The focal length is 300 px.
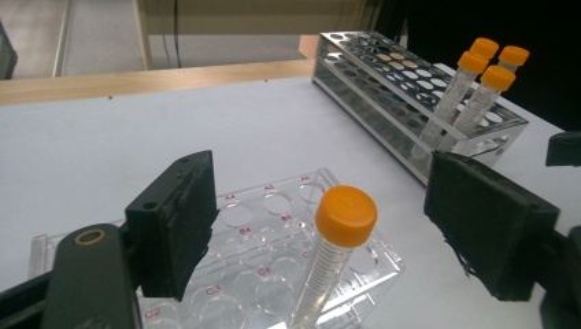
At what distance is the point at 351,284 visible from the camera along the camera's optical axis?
0.142m

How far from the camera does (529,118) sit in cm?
47.4

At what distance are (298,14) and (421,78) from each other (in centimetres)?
141.9

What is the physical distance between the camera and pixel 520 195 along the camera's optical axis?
0.223 ft

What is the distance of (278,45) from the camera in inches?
94.71

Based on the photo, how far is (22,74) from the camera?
5.173ft

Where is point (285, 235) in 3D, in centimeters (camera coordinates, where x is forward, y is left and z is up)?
(15.8, 0.2, -3.7)

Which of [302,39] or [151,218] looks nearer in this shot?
[151,218]

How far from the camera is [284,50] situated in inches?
92.81

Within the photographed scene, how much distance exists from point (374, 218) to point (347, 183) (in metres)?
0.194

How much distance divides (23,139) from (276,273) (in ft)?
0.929

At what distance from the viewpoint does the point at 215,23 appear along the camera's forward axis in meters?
1.446

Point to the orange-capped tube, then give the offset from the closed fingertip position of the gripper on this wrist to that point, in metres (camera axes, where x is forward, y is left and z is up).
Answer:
(332, 255), offset (0.001, -0.006, -0.033)

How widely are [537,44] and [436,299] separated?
3.552 ft

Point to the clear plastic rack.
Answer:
(274, 274)

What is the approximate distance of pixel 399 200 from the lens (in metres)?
0.289

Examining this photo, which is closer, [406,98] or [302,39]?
[406,98]

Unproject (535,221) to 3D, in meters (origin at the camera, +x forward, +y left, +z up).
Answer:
(0.064, -0.053, -0.012)

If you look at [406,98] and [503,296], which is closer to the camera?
[503,296]
